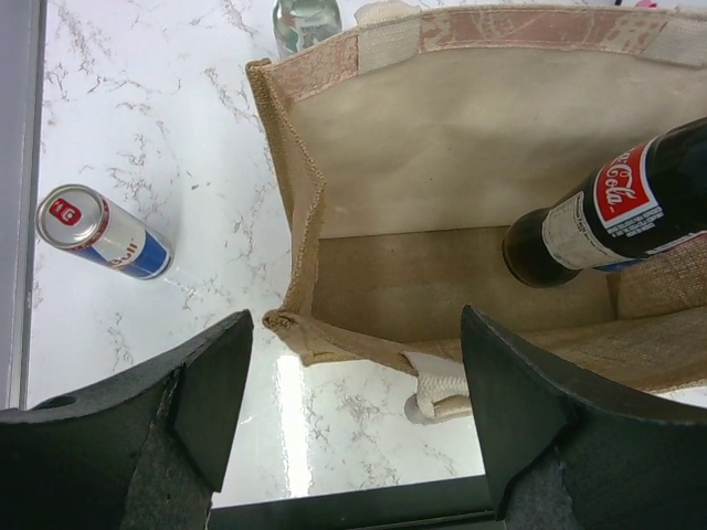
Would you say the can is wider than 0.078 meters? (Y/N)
N
